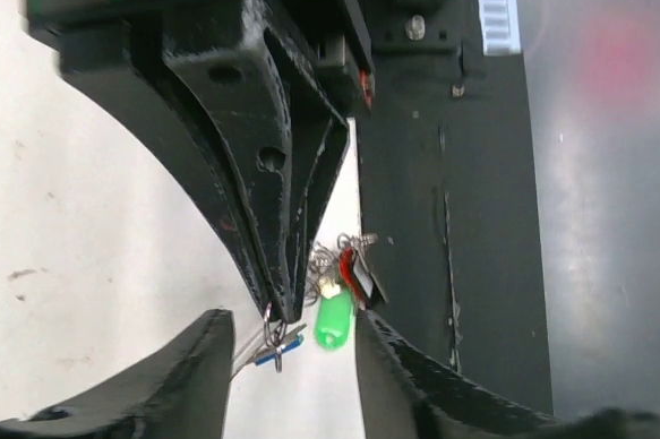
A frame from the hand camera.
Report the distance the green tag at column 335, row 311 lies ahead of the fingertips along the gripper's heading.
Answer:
4.2 in
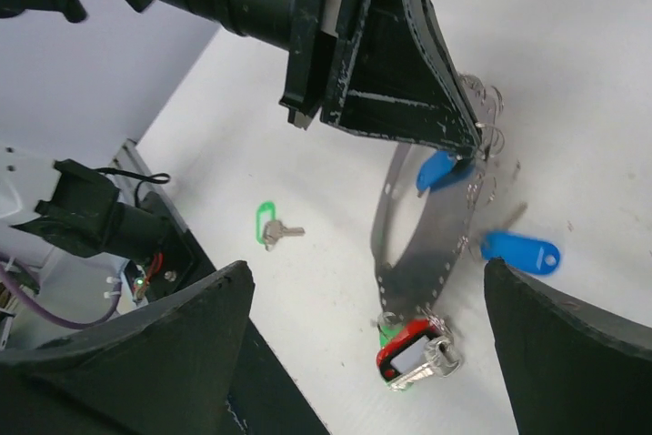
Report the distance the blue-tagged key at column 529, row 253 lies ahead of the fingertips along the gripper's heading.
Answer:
2.5 in
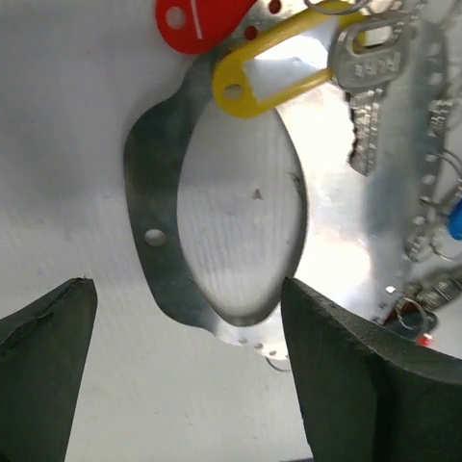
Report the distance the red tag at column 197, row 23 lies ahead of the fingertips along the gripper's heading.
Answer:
2.0 in
